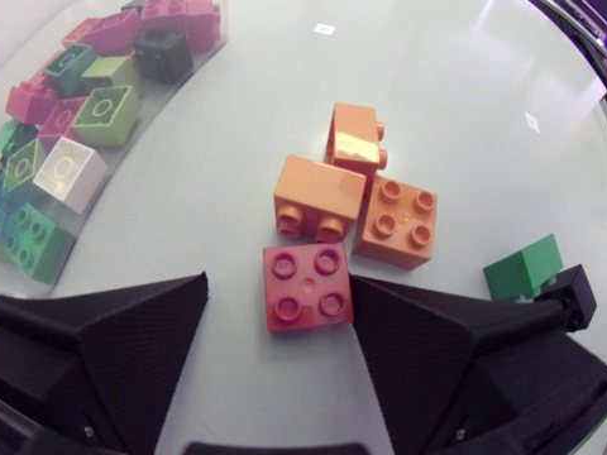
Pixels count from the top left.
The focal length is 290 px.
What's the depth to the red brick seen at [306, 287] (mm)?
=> 102 mm
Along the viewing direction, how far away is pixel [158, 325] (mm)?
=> 67 mm
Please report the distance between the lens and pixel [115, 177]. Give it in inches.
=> 5 in
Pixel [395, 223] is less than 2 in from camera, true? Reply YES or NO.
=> NO
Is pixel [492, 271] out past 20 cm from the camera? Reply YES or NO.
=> NO
